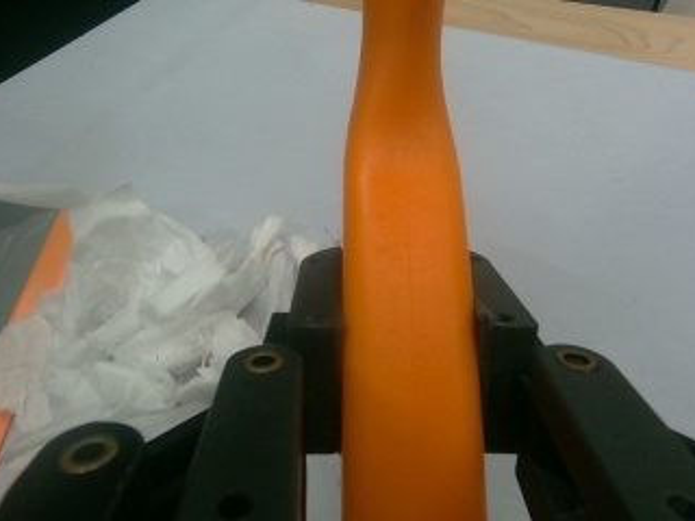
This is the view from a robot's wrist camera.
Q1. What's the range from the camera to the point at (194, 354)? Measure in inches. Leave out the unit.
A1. 6.9

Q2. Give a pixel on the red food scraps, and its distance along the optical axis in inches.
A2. No red food scraps visible.

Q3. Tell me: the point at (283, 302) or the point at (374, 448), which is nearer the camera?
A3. point at (374, 448)

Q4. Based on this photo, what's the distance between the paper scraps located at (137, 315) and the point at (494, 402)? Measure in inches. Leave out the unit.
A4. 5.5

